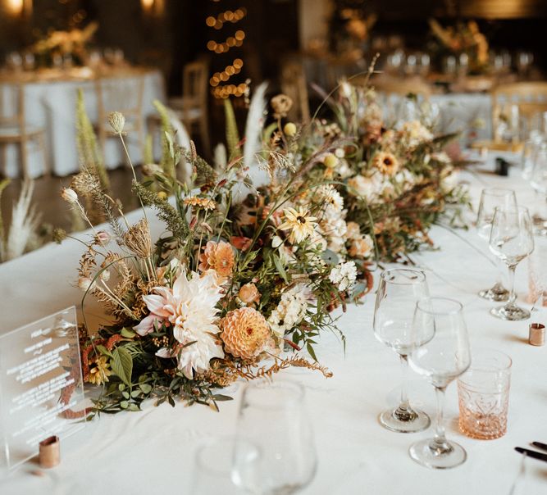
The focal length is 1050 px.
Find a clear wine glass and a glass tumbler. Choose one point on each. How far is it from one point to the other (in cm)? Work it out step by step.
Clear wine glass: at (439, 370), depth ≈ 120.2 cm
Glass tumbler: at (485, 395), depth ≈ 128.3 cm
Offset in the image plane ≈ 7.9 cm
Depth offset = 128.3 - 120.2 = 8.1 cm
Straight-line distance = √(offset in the image plane² + depth offset²) = √(7.9² + 8.1²) = 11.3 cm
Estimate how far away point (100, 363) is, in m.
1.334
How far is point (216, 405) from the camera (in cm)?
135.6
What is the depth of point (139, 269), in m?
1.428
